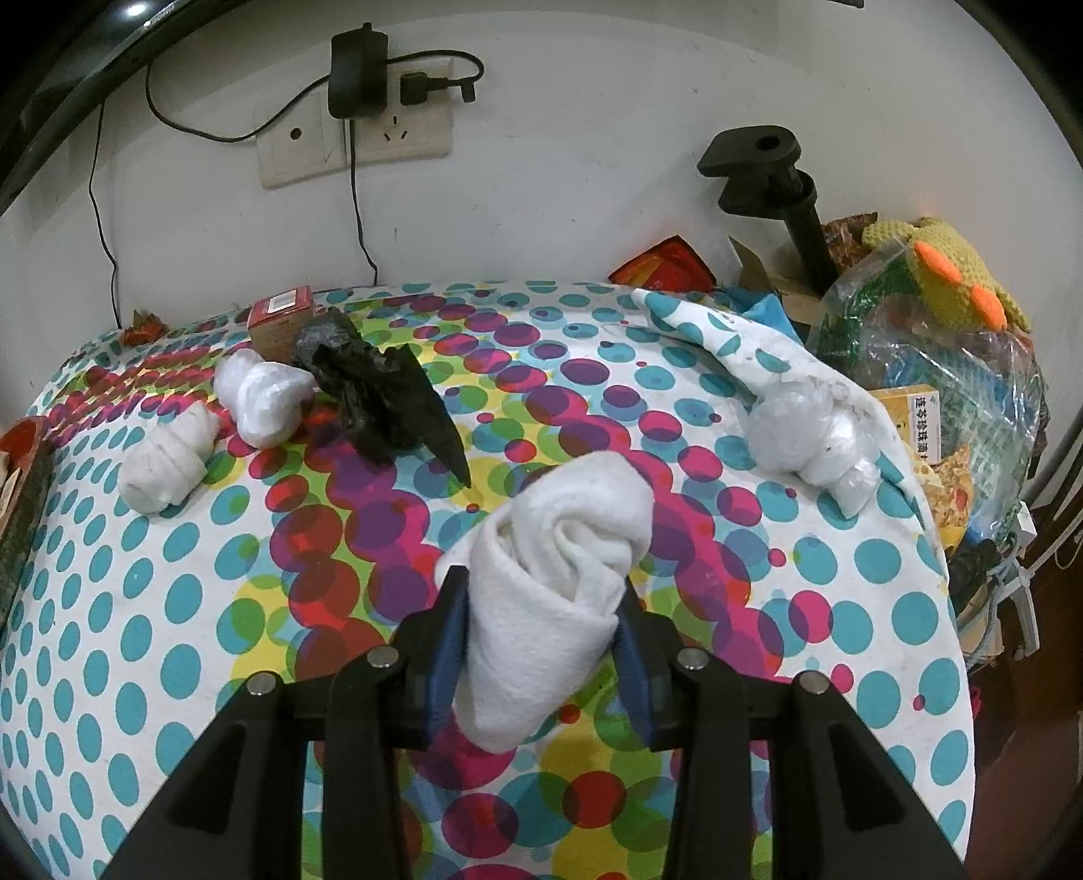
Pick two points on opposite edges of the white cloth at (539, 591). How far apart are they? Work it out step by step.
True size ≈ 4.4 cm
Endpoints: (476, 526), (602, 655)
Size in pixels = √((602 - 476)² + (655 - 526)²) = 180 px
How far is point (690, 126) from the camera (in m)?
0.23
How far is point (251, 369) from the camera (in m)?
0.18
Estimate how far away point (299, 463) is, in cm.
18.4
